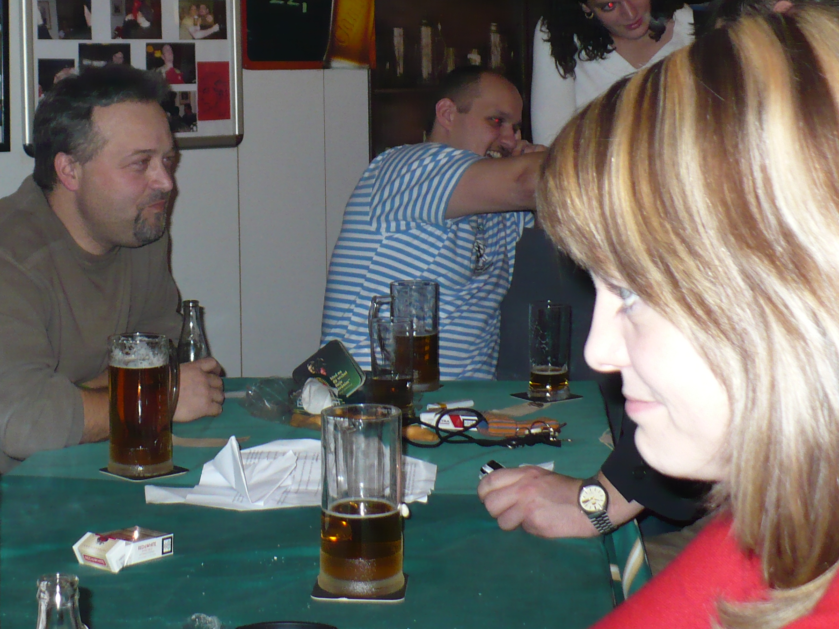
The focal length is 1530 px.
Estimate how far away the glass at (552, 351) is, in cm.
250.1
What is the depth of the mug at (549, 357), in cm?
250.1
